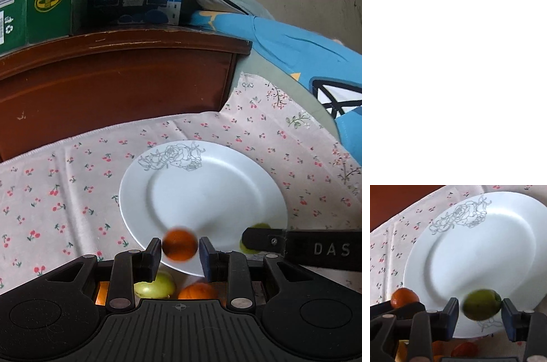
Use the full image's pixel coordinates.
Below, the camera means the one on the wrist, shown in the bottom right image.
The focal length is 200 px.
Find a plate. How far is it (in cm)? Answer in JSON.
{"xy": [481, 250], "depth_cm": 24.7}
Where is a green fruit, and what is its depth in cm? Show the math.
Pixel: (482, 304)
Edges: (482, 289), (482, 321)
Span in pixels = 321 - 289 = 32 px
True span ~ 2.4 cm
Distance from the camera = focal length * true span / span in pixels = 200 * 2.4 / 32 = 15.0 cm
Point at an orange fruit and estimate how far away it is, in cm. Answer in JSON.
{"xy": [404, 296], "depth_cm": 17.7}
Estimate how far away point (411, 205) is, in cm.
38.2
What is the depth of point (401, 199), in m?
0.369
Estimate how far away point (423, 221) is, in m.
0.340
